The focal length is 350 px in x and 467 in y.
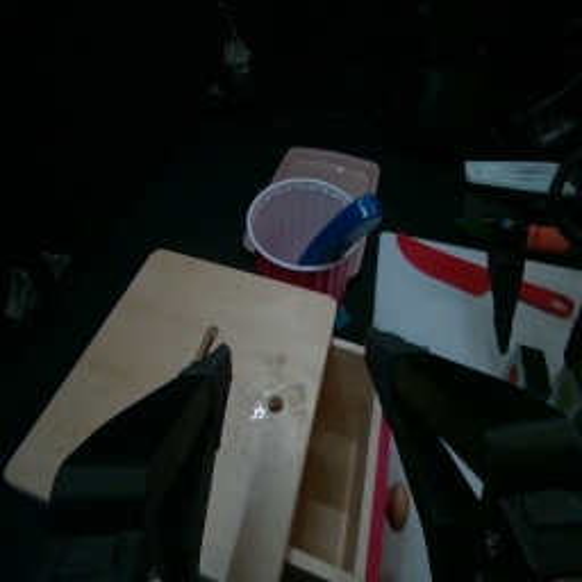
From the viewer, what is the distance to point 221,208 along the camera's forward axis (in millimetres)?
441

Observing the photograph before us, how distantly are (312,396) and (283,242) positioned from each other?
15.2 centimetres

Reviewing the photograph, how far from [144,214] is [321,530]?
1.132 ft

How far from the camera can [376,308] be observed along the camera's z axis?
34.2 cm

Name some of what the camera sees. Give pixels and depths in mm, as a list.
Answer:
- red cup [303,228]: 313 mm
- wooden box [246,364]: 192 mm
- blue knife [346,221]: 211 mm

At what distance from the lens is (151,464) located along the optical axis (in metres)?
0.072

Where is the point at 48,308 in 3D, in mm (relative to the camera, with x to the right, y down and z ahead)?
(-238, 11, 339)

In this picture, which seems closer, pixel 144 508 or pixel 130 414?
pixel 144 508

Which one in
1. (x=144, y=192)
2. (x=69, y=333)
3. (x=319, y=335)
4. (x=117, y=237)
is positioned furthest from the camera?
(x=144, y=192)

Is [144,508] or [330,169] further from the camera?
[330,169]

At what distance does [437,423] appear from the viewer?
93 millimetres

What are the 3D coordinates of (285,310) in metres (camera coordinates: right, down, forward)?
(-0.004, 0.008, 0.214)

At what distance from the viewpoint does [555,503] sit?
0.230 feet

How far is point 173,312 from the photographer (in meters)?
0.213

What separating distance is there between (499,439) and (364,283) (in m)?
0.296

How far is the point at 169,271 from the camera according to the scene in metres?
0.232

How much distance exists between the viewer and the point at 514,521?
68 mm

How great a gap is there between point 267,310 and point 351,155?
1.171ft
